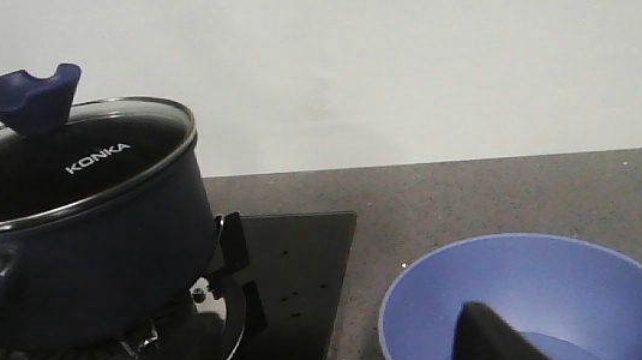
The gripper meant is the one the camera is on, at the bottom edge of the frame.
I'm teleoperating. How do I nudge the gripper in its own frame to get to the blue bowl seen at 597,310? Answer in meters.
The gripper should go 0.148 meters right, 0.113 meters down and 0.191 meters forward.
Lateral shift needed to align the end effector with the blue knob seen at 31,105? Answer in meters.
Probably 0.167 meters left.
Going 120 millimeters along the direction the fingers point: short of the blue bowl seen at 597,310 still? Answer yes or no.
Yes.
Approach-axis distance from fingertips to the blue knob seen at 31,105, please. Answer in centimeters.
The blue knob seen at 31,105: 22.4 centimeters.
